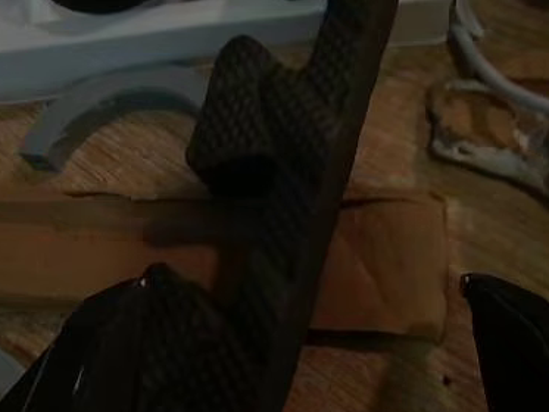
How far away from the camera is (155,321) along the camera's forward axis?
110 millimetres

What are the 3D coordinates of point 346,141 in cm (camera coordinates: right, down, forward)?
(1.4, -1.3, 11.8)

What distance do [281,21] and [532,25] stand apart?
6.6 centimetres

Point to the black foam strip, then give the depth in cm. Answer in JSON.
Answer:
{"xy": [290, 159], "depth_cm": 11.6}

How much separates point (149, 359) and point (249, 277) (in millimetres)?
25

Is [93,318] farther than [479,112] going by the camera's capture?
No

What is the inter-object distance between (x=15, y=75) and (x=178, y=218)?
2.80 inches

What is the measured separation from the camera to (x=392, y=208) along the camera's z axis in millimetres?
133

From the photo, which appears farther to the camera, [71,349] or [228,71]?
[228,71]

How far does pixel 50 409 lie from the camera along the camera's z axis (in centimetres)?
7.2

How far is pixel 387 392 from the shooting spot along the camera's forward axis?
0.408 feet

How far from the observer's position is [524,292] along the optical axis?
0.089 m

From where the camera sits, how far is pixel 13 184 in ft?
0.505

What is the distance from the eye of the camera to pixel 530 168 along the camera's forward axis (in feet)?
0.447

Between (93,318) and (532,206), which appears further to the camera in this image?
(532,206)

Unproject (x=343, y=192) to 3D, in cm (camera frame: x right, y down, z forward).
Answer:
(1.4, -0.3, 12.1)

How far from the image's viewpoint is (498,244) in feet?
0.422

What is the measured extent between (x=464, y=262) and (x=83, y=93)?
0.107 m
